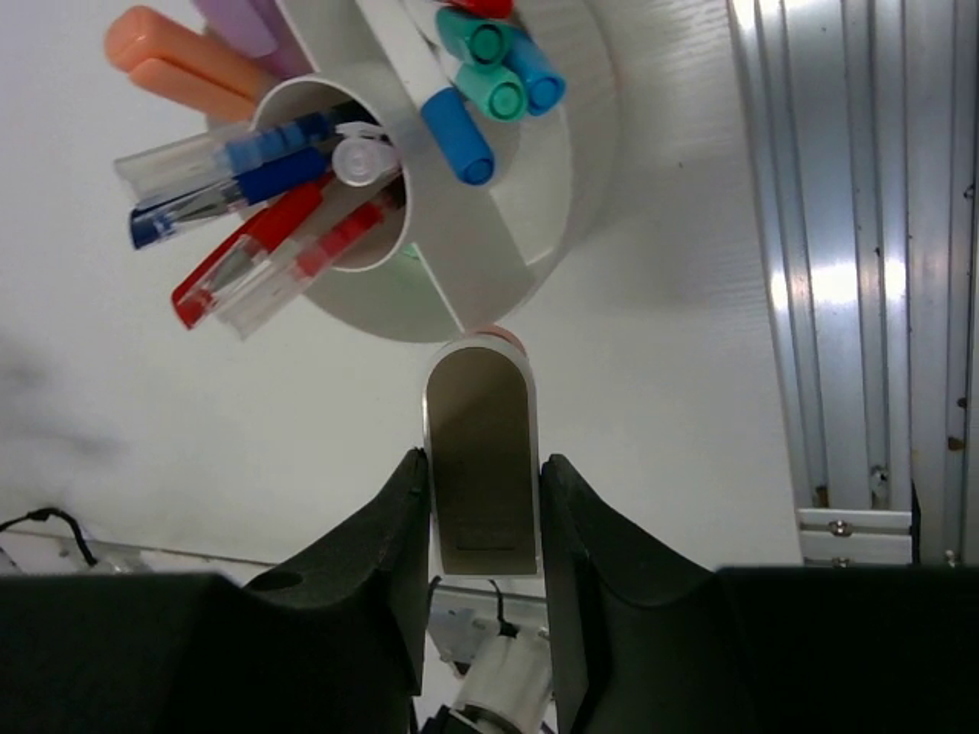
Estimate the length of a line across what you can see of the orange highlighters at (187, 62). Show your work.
Real size ~ 2.2 cm
Edges: (172, 99), (201, 33)
Size in pixels = sqrt((201 - 172)**2 + (99 - 33)**2) = 72 px
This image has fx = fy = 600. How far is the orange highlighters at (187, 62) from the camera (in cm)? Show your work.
Distance = focal length * real size / size in pixels = 600 * 2.2 / 72 = 18.3 cm
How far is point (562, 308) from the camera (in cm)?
32.4
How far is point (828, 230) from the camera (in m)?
0.27
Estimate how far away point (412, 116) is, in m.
0.18
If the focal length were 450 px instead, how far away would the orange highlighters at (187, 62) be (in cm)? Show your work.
Distance = focal length * real size / size in pixels = 450 * 2.2 / 72 = 13.8 cm
